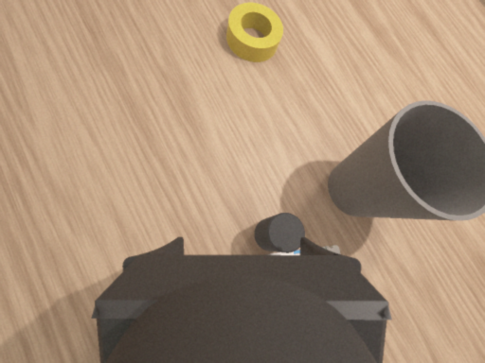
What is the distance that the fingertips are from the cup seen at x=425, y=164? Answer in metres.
0.163
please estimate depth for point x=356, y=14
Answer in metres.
0.294
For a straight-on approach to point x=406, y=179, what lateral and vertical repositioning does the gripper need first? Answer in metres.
0.143 to the right, 0.034 up
